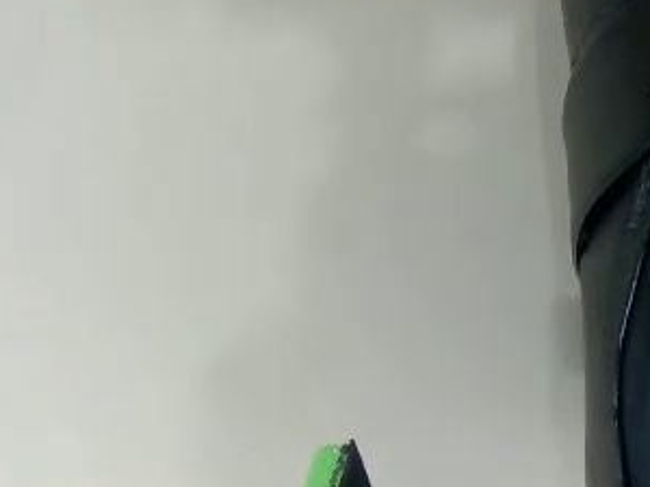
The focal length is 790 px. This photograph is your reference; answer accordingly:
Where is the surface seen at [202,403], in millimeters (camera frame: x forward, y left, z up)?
(226, 37, -46)

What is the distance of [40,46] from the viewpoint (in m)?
0.20

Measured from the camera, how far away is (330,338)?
211 mm

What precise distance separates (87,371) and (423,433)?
101mm

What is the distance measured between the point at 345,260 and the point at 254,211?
0.03m

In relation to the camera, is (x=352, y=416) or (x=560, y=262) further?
(x=352, y=416)

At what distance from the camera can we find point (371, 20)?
0.588 feet

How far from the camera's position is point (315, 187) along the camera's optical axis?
0.20m

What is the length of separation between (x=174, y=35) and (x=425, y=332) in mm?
100

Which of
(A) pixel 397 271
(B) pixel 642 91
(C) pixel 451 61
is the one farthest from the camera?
(A) pixel 397 271

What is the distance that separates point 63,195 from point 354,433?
105 mm

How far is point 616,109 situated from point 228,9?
0.11 meters

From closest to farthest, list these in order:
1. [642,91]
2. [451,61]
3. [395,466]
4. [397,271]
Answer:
[642,91], [451,61], [397,271], [395,466]

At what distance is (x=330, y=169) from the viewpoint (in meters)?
0.19

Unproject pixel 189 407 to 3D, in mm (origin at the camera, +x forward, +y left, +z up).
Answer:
(227, 41, -48)

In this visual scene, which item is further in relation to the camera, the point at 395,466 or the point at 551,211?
the point at 395,466

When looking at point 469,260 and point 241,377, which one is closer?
point 469,260

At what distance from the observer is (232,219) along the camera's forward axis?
8.01 inches

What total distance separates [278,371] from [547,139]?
9.6cm

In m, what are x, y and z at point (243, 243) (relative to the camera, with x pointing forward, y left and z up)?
(0.205, 0.021, 0.000)

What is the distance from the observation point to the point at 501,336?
0.665 ft

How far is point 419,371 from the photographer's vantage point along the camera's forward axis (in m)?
0.21

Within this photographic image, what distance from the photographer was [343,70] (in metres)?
0.18
